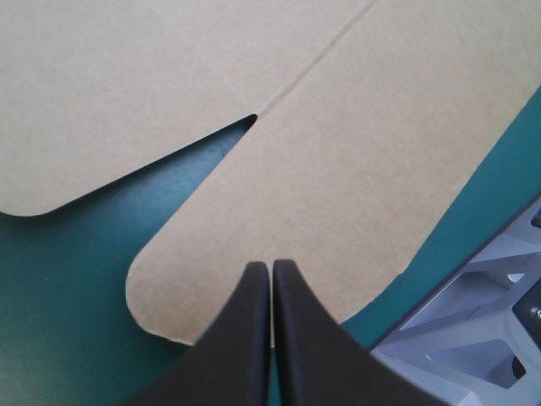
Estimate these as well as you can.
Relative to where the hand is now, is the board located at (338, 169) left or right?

Right

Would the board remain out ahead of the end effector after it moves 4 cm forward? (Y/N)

Y

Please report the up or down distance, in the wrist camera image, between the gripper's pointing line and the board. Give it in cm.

Up: 0.5 cm

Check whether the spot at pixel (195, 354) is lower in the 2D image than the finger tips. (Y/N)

Y

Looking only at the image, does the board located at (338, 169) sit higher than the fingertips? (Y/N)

Y

